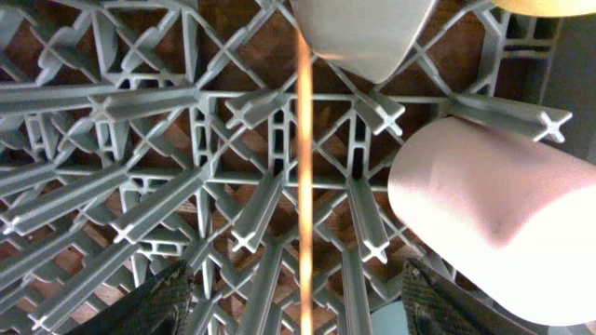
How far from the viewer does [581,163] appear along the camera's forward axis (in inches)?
4.11

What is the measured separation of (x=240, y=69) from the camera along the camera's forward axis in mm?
185

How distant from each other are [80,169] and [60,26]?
0.304 ft

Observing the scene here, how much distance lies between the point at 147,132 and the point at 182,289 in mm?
147

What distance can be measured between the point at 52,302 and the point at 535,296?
0.708 feet

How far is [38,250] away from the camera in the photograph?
199 millimetres

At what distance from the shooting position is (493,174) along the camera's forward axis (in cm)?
11.2

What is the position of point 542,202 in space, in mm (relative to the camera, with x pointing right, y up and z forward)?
(77, -11, 94)

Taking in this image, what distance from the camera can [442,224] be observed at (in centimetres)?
12.4

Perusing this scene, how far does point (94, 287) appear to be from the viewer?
176 mm

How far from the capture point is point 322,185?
193 mm

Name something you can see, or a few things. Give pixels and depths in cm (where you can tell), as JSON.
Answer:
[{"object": "chopstick", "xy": [304, 186]}, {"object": "rack", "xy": [233, 186], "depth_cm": 20.8}, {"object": "pink cup", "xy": [484, 205], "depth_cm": 10.7}]

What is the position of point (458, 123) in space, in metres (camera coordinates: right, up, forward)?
(0.082, 0.023, 0.154)

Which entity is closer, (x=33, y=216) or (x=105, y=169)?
(x=33, y=216)

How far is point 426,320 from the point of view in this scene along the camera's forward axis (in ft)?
0.21

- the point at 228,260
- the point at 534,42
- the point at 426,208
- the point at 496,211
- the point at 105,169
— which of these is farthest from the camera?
the point at 228,260

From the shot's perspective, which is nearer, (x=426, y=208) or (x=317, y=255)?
(x=426, y=208)

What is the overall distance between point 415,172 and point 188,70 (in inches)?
5.56
